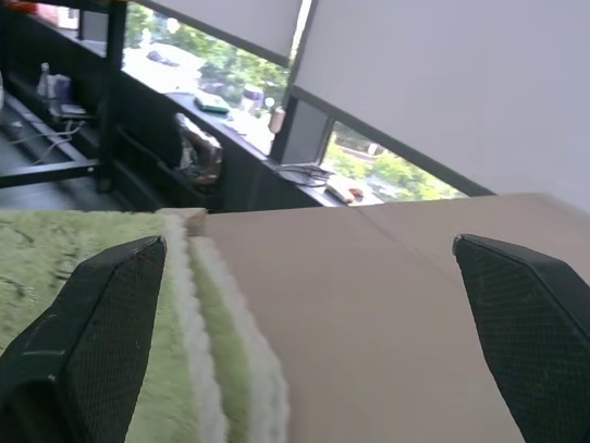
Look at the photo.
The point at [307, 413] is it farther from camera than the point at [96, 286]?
yes

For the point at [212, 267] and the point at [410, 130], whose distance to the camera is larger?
point at [410, 130]

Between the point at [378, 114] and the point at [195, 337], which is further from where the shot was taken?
point at [378, 114]

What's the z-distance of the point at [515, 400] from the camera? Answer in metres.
0.081

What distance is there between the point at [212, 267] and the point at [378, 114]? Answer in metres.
0.812

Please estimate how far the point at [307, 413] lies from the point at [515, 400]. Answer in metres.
0.124

